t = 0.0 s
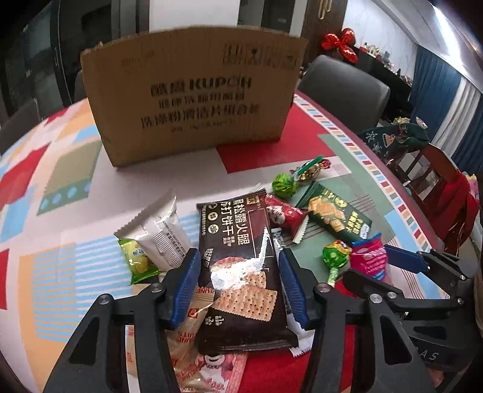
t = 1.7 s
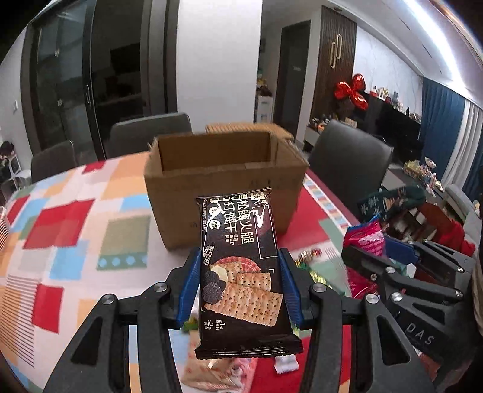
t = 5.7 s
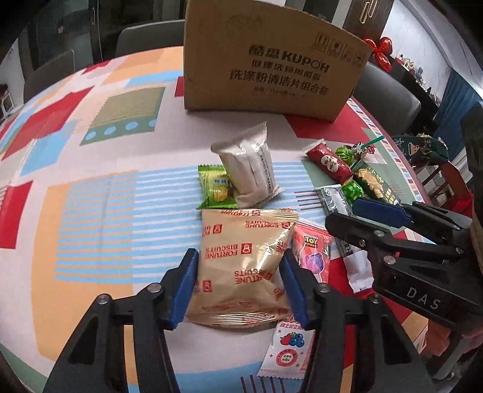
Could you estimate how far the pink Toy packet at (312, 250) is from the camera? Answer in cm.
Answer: around 13 centimetres
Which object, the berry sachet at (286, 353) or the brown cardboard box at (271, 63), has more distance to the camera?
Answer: the brown cardboard box
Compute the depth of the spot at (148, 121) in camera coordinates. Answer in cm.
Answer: around 19 centimetres
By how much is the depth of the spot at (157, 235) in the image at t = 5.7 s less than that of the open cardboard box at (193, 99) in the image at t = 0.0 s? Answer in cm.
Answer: 3 centimetres
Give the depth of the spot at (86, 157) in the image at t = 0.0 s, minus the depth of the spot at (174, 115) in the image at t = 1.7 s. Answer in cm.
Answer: -48 centimetres
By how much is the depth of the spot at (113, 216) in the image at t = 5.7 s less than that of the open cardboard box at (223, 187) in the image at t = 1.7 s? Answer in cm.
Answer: 12 centimetres
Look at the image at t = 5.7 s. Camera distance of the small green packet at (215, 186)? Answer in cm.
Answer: around 14 centimetres
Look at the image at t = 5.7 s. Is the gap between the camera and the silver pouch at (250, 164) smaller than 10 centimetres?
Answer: nope
